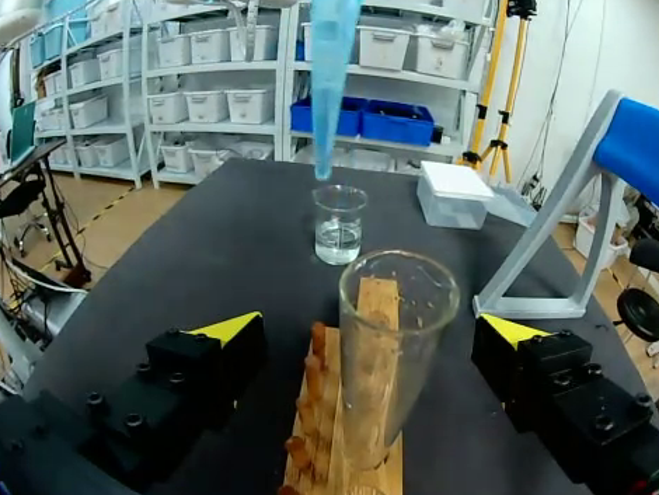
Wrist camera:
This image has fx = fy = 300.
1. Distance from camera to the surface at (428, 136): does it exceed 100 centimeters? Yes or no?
yes
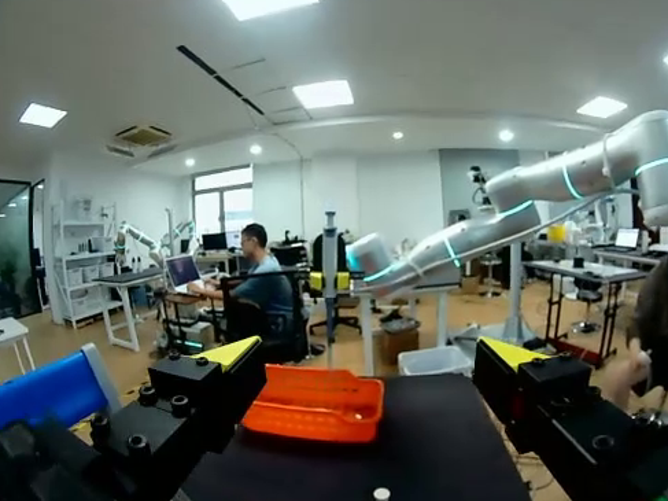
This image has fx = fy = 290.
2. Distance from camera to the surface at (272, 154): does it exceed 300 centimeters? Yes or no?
yes
